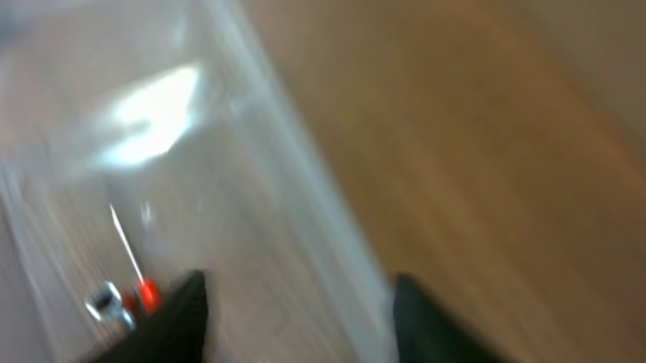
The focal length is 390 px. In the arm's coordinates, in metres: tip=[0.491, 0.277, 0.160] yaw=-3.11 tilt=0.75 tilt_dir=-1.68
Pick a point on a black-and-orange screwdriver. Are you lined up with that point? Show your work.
Black-and-orange screwdriver: pixel (151, 288)
Spot straight below the gripper: (268, 278)
Error right in the image ≈ -0.074 m
Error up in the image ≈ -0.008 m
Image right, in the arm's axes = (cos(yaw), sin(yaw)) = (cos(-3.11), sin(-3.11)) = (-1.000, -0.032)
Image up, in the arm's axes = (-sin(yaw), cos(yaw)) = (0.032, -1.000)
Move = error right × image right + error up × image up = -0.074 × (-1.000, -0.032) + (-0.008) × (0.032, -1.000) = (0.074, 0.010) m
Goal = tip + move = (0.491, 0.277) + (0.074, 0.010) = (0.565, 0.287) m
Length of the move = √(0.074² + 0.010²) = 0.075 m
Lined up (within 0.02 m)? 0.075 ≥ 0.02, so no
